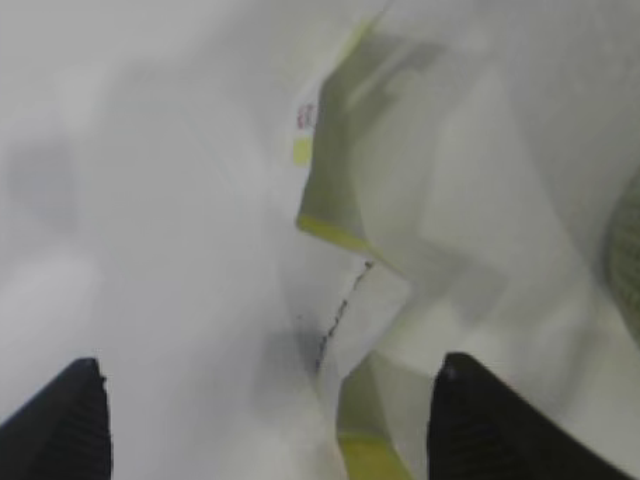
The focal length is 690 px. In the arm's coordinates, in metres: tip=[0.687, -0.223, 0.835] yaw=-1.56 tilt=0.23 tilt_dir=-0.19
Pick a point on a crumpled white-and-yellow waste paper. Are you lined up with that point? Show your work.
Crumpled white-and-yellow waste paper: pixel (375, 271)
Spot straight below the gripper: (255, 307)
Offset right in the picture: about 0.028 m
Offset up in the picture: about 0.008 m
Picture right, in the arm's axes = (cos(yaw), sin(yaw)) = (cos(-1.56), sin(-1.56)) = (0.011, -1.000)
Picture up, in the arm's axes = (-sin(yaw), cos(yaw)) = (1.000, 0.011)
Move = offset right * picture right + offset up * picture up = 0.028 * (0.011, -1.000) + 0.008 * (1.000, 0.011) = (0.008, -0.028) m
Target = tip + move = (0.687, -0.223) + (0.008, -0.028) = (0.695, -0.251) m
Distance to move = sqrt(0.008^2 + (-0.028)^2) = 0.029 m
Lined up (within 0.02 m)? 0.029 >= 0.02, so no
